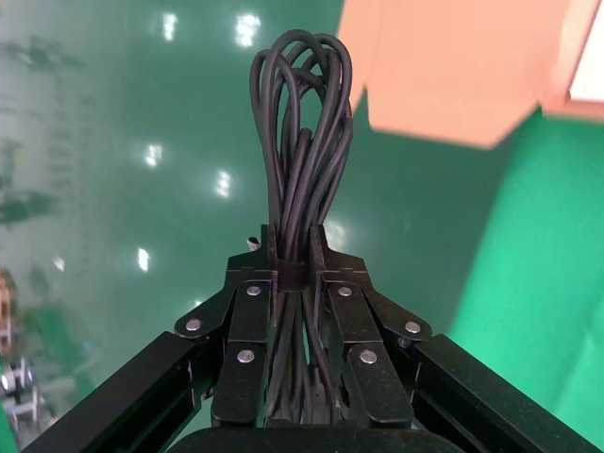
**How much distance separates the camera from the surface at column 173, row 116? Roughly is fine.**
About 82 cm.

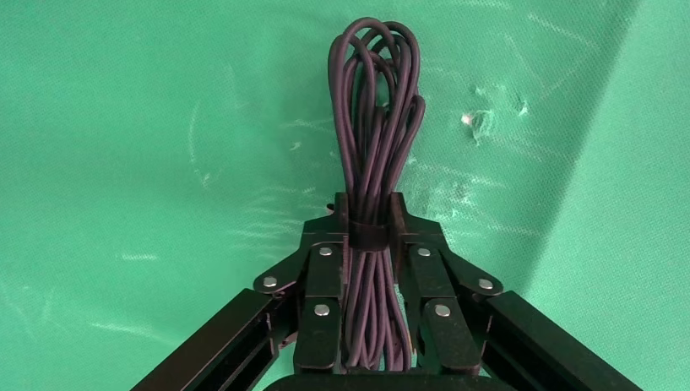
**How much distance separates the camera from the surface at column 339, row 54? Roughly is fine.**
About 15 cm.

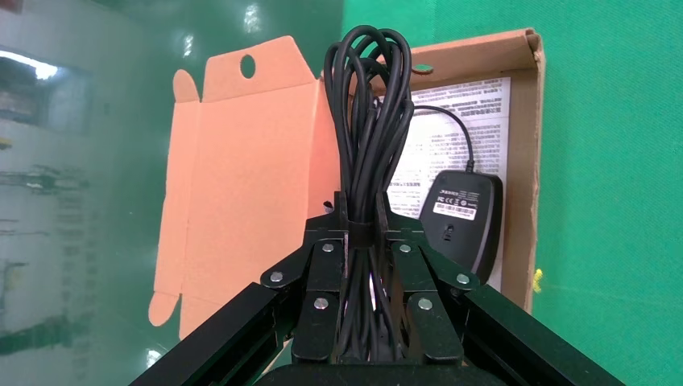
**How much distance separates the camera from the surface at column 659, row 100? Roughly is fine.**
About 20 cm.

